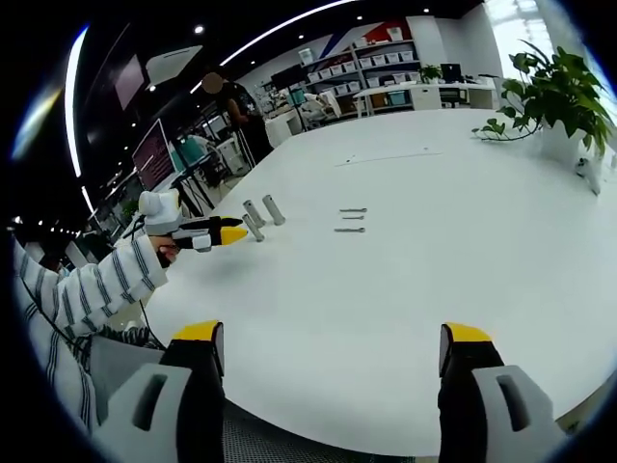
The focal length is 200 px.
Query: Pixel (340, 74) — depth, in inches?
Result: Somewhere near 153.8 in.
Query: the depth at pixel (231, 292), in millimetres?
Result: Pixel (231, 292) sits about 315 mm away.
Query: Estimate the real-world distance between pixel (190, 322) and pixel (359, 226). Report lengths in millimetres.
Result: Approximately 350 mm.
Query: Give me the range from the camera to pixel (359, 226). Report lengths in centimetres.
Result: It's about 33.1 cm away.
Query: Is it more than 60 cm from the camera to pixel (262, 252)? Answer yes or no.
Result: no
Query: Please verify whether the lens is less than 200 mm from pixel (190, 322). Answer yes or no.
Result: no
